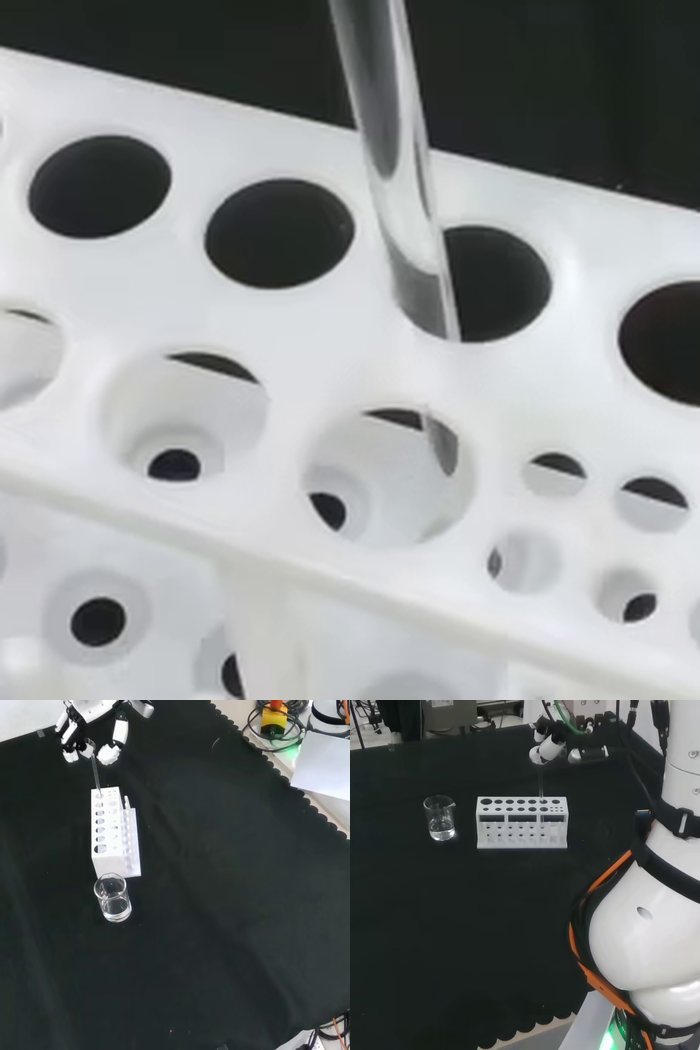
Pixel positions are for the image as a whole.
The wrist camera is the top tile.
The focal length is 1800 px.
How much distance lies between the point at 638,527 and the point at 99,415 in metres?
0.07

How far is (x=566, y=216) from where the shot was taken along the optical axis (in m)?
0.25

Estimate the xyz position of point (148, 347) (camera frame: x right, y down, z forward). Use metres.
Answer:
(-0.027, 0.000, 0.244)

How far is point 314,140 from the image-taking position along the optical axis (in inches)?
10.34

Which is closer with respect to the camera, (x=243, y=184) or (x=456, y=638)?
(x=456, y=638)

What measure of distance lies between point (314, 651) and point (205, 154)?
3.66 inches

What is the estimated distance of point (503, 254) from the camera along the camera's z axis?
25.7cm

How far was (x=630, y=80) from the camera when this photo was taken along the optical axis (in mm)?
385

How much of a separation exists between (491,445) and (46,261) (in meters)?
0.07

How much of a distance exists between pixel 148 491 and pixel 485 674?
0.10 meters

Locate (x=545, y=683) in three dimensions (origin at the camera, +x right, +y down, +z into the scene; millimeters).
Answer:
(30, 52, 288)

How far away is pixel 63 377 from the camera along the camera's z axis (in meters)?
0.24

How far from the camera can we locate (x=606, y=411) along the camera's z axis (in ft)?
0.77

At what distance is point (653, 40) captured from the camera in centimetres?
39.1

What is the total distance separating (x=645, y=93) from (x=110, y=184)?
13.8 centimetres

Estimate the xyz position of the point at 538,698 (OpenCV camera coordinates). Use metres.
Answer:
(0.029, 0.054, 0.287)

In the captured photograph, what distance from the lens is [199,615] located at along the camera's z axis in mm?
314

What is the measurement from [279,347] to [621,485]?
0.159 ft

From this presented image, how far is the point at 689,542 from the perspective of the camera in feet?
0.73

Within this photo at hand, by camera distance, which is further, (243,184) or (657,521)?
(243,184)
